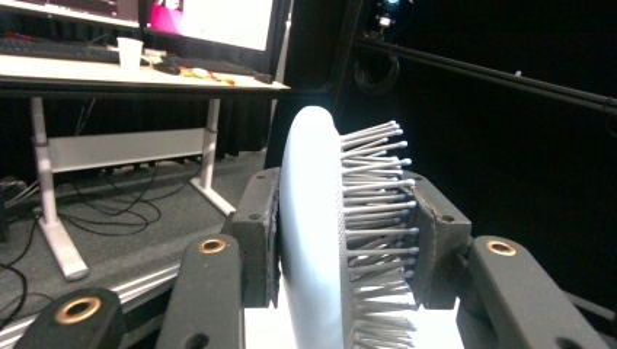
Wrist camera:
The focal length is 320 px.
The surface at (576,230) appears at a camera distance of 104.9 cm.
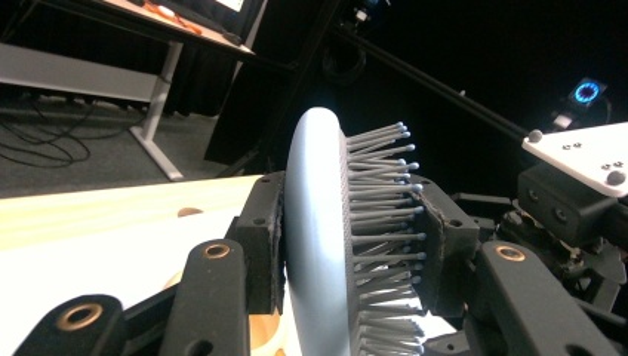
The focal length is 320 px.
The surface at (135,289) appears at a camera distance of 31.7 cm.
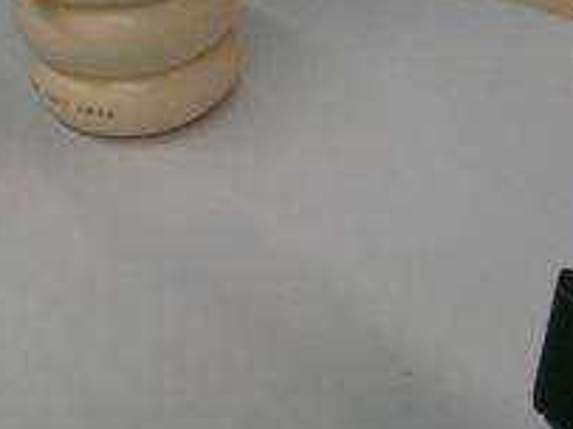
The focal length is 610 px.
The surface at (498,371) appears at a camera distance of 20.8 cm.
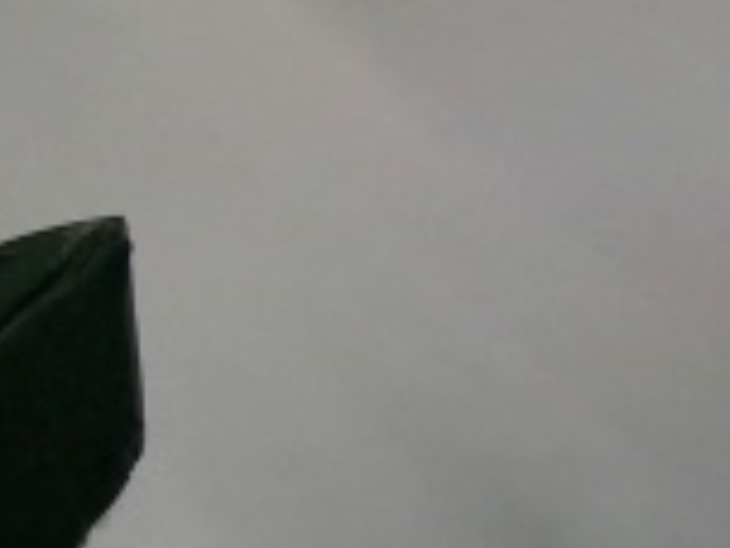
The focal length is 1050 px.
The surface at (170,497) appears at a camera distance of 19.9 cm.
